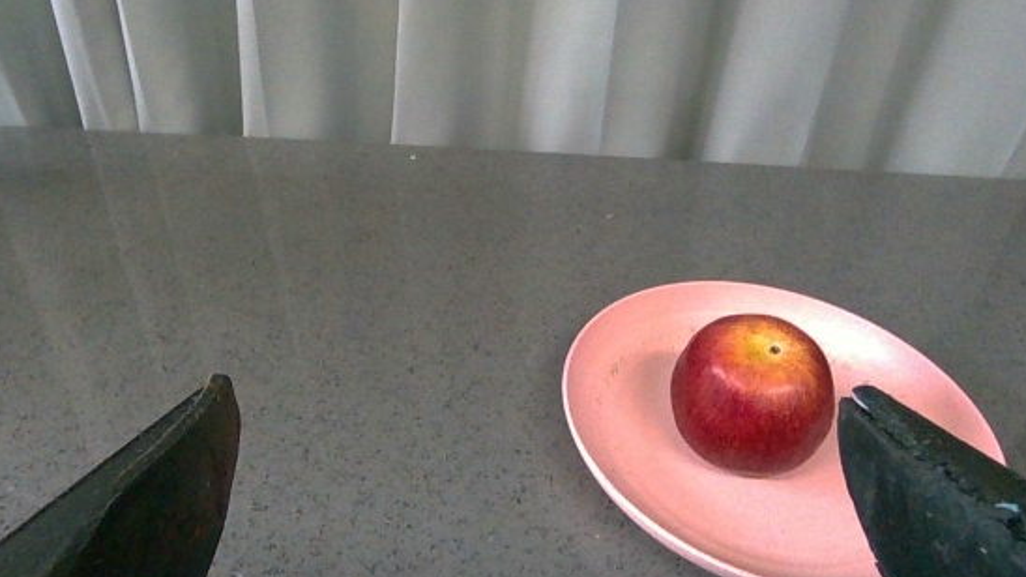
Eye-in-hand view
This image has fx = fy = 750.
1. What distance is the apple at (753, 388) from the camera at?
357 millimetres
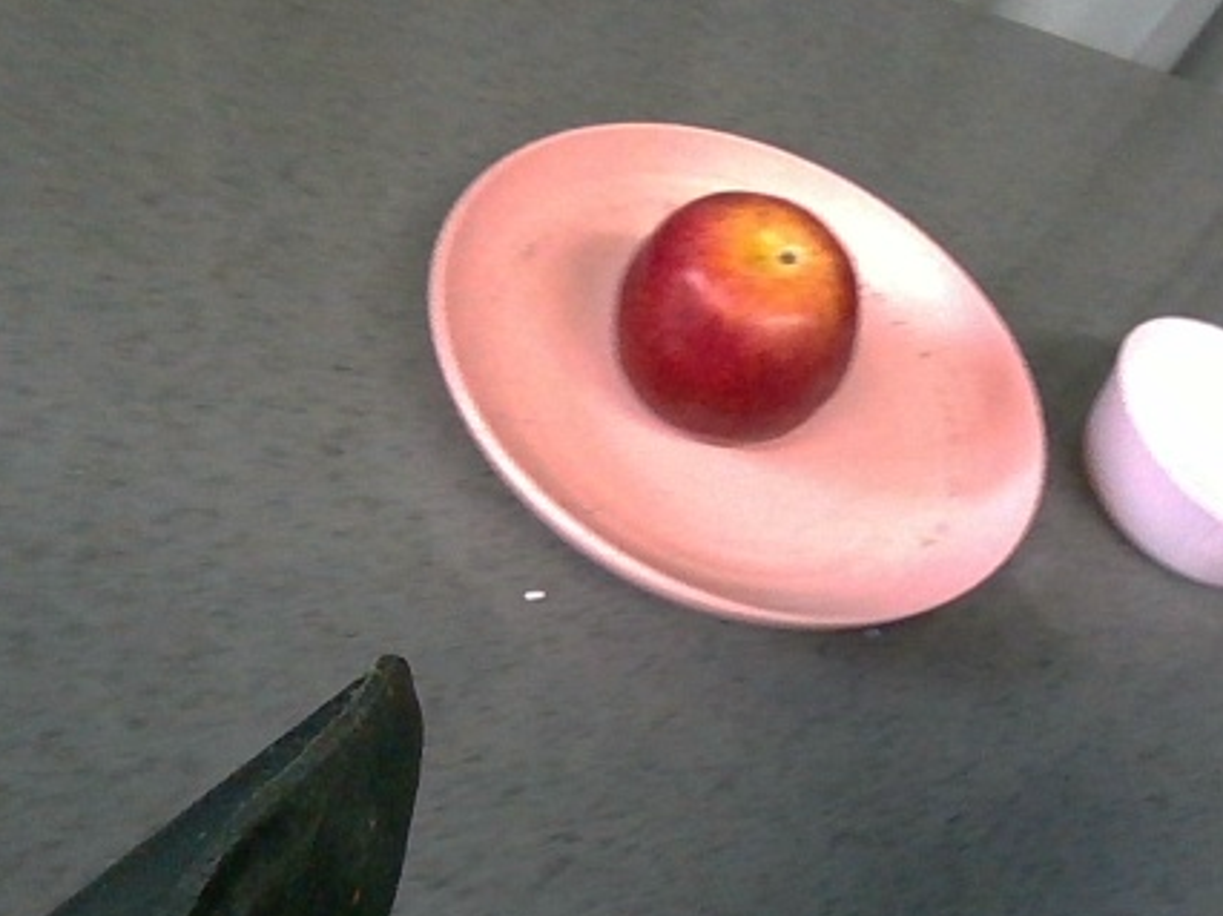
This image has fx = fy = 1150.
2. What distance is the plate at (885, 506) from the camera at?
398 millimetres
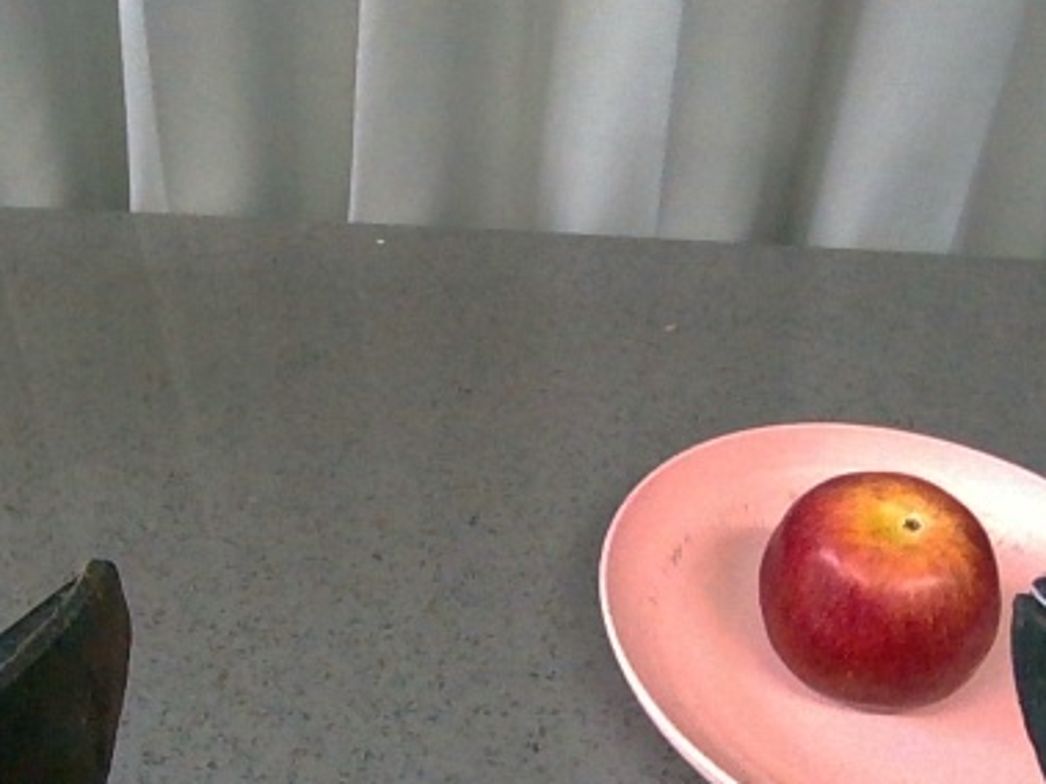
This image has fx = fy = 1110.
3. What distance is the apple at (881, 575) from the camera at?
358 millimetres
